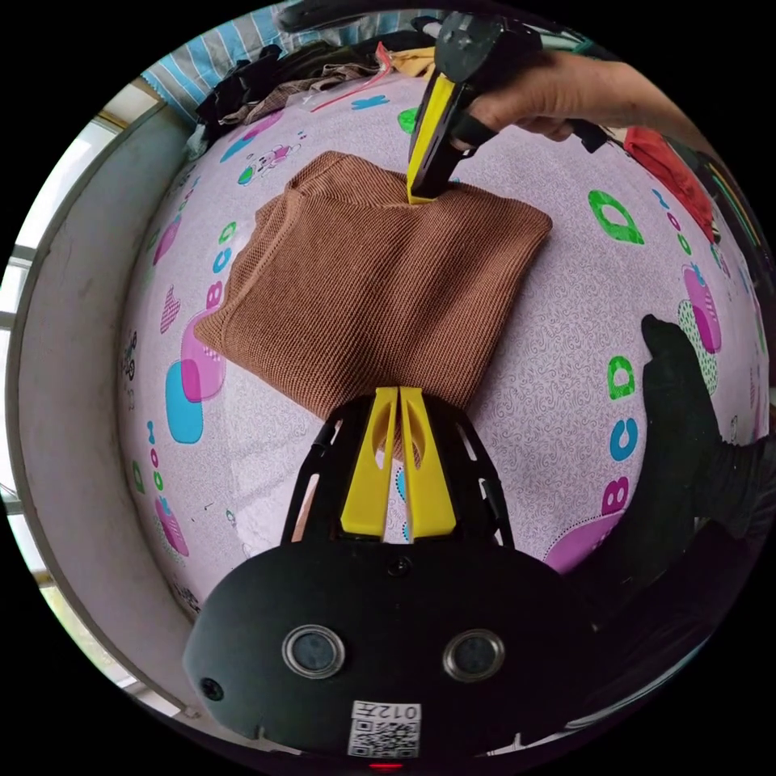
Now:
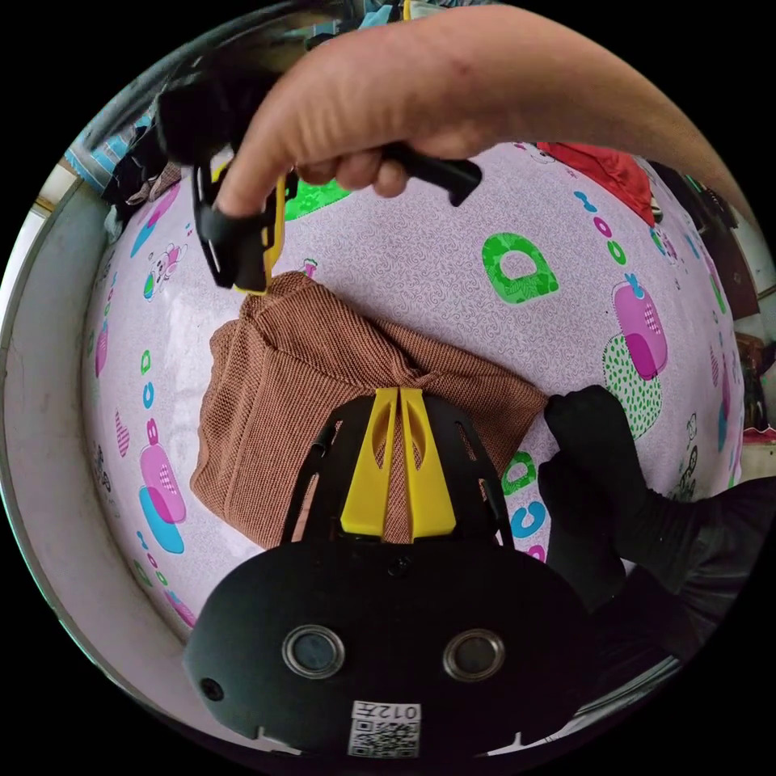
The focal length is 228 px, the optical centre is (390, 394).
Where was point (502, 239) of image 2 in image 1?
[601, 195]
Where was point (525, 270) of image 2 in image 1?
[620, 221]
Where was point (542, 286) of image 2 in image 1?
[633, 237]
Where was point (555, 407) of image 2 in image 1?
[653, 324]
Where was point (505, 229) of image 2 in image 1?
[603, 190]
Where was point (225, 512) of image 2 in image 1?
[303, 343]
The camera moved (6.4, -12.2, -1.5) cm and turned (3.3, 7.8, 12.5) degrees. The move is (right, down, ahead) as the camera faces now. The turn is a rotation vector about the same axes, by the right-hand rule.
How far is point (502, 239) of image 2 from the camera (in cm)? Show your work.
In image 1: (601, 195)
Lens distortion: too large to triangulate
Depth ≈ 19.4 cm
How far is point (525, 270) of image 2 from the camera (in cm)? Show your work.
In image 1: (620, 221)
Lens distortion: too large to triangulate
Depth ≈ 19.2 cm
